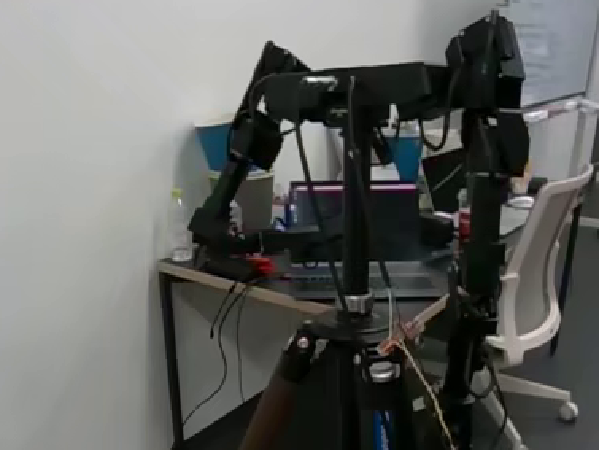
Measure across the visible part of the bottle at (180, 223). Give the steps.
Actual size ≈ 21.4 cm
Edges: (180, 188), (180, 261)
Size in the image = 261 - 188 = 73 px
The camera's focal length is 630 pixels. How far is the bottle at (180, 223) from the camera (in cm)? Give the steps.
Depth = focal length * actual size / size in the image = 630 * 21.4 / 73 = 184.7 cm
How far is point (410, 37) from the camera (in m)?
2.687
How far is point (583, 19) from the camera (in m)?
3.633
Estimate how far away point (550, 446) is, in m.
2.123
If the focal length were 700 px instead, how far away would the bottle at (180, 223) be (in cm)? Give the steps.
Depth = focal length * actual size / size in the image = 700 * 21.4 / 73 = 205.2 cm
